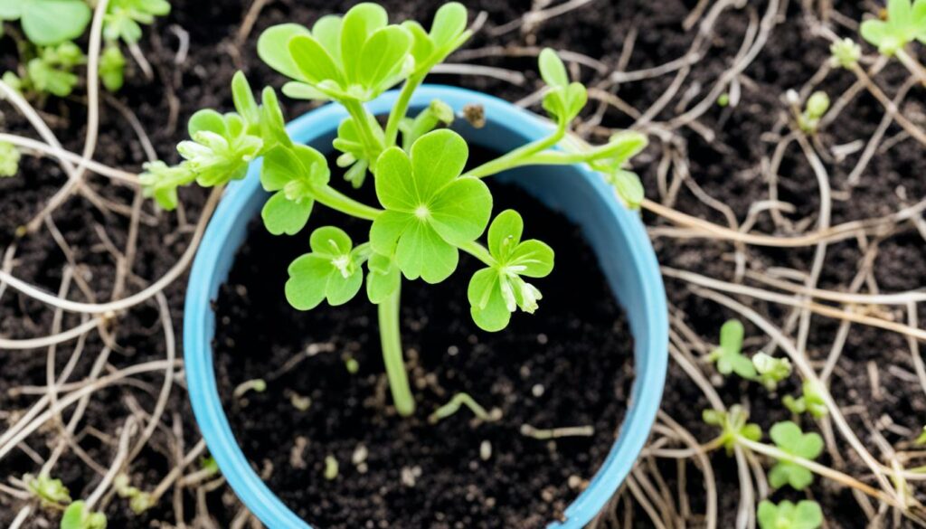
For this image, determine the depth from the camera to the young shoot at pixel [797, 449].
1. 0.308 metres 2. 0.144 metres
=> 1. 0.308 metres
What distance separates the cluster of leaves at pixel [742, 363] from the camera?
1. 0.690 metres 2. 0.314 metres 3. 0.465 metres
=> 2. 0.314 metres
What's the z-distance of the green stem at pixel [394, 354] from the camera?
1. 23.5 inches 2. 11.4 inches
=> 2. 11.4 inches
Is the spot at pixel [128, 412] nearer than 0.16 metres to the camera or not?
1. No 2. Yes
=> 1. No
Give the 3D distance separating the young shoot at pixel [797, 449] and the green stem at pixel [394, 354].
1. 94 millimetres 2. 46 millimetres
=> 1. 94 millimetres
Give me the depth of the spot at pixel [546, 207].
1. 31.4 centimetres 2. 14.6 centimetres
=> 1. 31.4 centimetres
